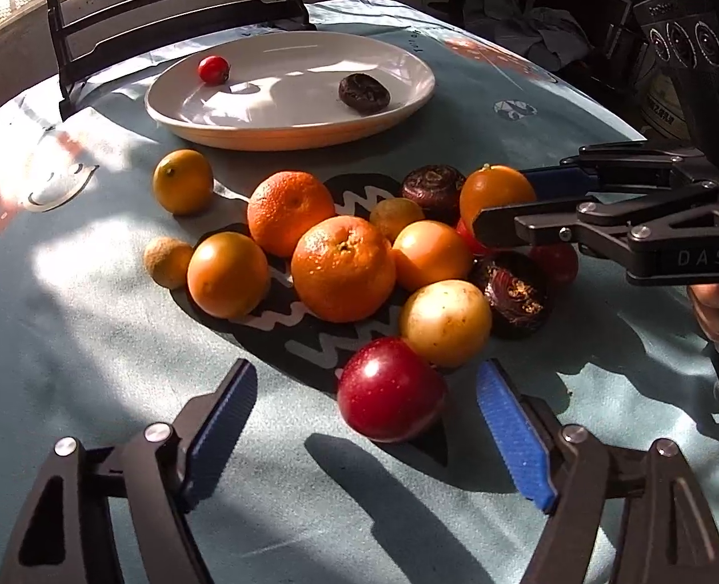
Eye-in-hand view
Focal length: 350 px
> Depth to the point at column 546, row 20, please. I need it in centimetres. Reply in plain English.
The point at column 546, row 20 is at a depth of 85.2cm.
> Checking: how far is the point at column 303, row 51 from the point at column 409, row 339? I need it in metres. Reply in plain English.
A string stretched from the point at column 303, row 51 to the point at column 409, row 339 would measure 0.355m.
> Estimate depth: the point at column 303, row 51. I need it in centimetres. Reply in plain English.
The z-distance from the camera to the point at column 303, row 51 is 32.6cm.
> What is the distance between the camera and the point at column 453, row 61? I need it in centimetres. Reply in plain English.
The camera is separated from the point at column 453, row 61 by 34.7cm.
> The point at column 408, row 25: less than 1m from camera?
Yes
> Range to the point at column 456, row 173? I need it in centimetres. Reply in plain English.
From where the picture was taken, the point at column 456, row 173 is about 19.8cm away.
